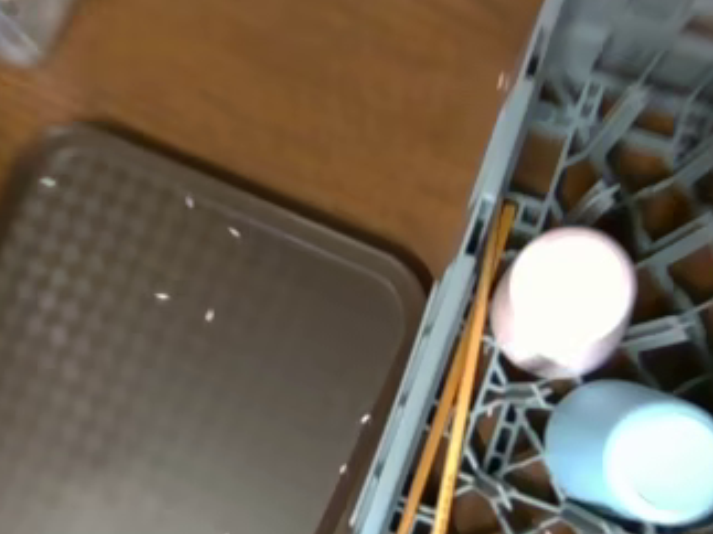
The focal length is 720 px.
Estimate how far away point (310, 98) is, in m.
0.471
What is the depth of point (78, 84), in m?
0.490
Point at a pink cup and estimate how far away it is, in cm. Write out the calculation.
Pixel: (563, 298)
Opposite edges: (505, 272), (623, 331)
Span in the image = √((623 - 505)² + (331 - 272)²) = 132 px
Real span ≈ 6.2 cm
Depth = focal length × real span / span in the image = 720 × 6.2 / 132 = 33.8 cm
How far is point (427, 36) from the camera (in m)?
0.465
